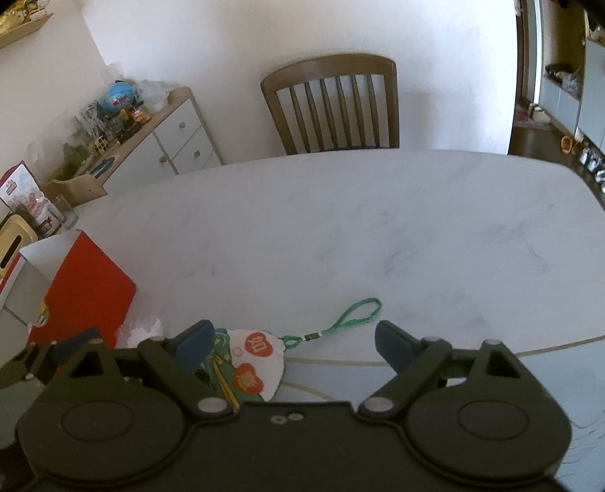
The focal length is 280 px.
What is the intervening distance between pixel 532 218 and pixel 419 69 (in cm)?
82.0

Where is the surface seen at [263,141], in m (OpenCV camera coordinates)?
(-0.140, -0.483, 1.089)

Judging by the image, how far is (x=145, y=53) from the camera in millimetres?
774

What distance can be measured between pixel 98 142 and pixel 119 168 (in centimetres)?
29.5

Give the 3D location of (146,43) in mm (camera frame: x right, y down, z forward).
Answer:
(-589, -839, 738)

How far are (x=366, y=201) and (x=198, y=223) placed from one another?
8.65 inches

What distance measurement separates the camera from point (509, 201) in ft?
0.832

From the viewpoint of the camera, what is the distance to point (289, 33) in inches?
28.53

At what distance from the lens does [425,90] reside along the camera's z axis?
0.807m

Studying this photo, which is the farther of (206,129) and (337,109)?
(206,129)

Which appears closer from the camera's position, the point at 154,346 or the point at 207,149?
the point at 154,346

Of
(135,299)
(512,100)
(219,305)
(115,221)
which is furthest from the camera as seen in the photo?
(512,100)

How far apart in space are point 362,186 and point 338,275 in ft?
0.423

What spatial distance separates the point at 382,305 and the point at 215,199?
27.8 centimetres

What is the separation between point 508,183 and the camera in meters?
0.269

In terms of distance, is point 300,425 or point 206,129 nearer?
point 300,425

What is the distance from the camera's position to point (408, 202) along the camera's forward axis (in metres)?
0.290

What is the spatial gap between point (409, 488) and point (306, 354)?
7.43 inches

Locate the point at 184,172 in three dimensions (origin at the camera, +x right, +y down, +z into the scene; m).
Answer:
(-0.406, -0.311, 0.926)

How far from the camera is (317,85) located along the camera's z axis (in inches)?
32.44

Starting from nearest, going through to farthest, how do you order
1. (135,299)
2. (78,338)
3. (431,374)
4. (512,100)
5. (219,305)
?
(431,374), (78,338), (219,305), (135,299), (512,100)

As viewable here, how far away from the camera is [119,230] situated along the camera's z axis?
0.425 metres

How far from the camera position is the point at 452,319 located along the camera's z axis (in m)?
0.200
